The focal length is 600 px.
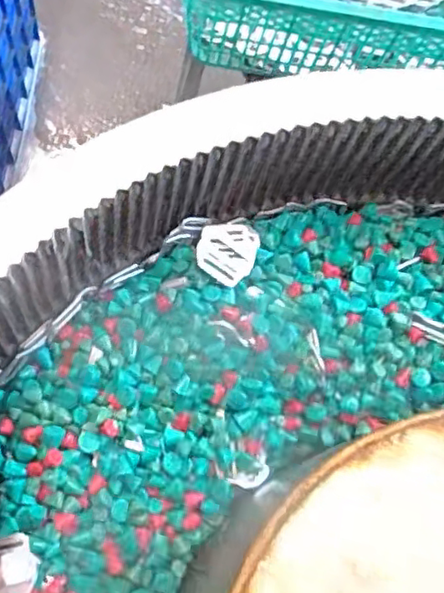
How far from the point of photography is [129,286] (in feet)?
2.03

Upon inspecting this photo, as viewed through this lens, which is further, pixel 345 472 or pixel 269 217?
pixel 269 217

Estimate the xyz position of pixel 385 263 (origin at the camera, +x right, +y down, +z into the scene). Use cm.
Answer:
(16.2, -3.4, 64.5)

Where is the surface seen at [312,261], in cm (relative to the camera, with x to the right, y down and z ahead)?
(9.0, -3.6, 64.6)

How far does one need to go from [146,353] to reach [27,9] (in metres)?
1.21

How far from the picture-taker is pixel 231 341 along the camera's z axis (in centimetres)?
59.2

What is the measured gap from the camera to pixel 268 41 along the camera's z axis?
2.514ft

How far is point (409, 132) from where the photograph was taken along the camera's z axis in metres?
0.60

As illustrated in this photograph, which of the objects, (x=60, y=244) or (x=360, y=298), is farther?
(x=360, y=298)

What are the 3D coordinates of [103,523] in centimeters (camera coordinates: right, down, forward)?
(-10.6, 20.0, 52.5)

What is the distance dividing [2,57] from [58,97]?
26.2 centimetres

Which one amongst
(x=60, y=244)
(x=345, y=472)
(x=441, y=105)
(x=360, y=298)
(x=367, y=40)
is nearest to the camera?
(x=345, y=472)

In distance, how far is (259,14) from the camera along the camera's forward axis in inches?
27.17

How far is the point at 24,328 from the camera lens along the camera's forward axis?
55.3 centimetres

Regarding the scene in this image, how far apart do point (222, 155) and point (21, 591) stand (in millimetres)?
403

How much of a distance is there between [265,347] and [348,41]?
15.19 inches

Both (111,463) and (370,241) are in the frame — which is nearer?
(111,463)

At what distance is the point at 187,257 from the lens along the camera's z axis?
24.82 inches

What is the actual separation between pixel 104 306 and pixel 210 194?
156 millimetres

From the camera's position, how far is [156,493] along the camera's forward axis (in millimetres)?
552

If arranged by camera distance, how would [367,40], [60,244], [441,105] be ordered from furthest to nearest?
[367,40] → [441,105] → [60,244]

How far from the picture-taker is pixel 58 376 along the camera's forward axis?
1.849 feet

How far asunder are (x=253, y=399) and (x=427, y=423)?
0.18 metres
